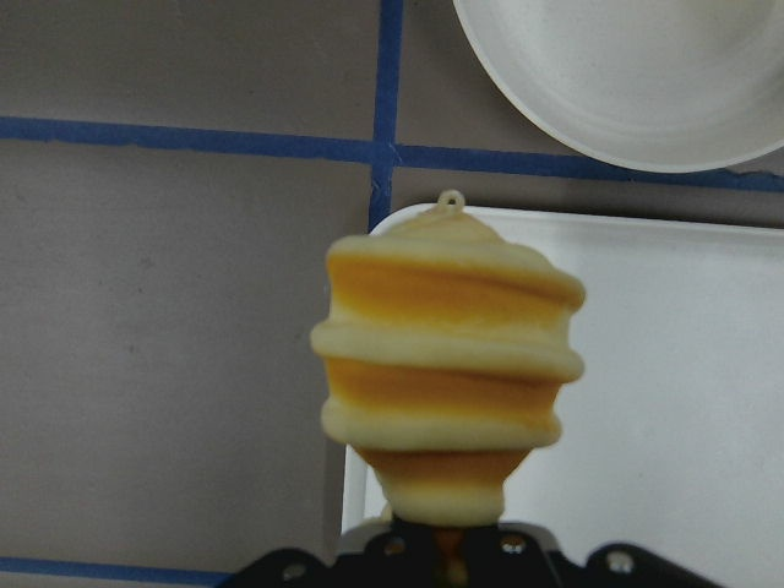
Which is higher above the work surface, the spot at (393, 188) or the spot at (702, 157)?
The spot at (702, 157).
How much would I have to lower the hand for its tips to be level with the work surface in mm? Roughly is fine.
Around 130 mm.
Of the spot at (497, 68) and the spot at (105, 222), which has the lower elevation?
The spot at (105, 222).
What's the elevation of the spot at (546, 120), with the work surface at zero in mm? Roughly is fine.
Around 26 mm.
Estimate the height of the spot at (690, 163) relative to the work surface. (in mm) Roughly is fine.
Around 29 mm.
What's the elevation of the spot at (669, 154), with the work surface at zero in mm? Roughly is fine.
Around 22 mm.
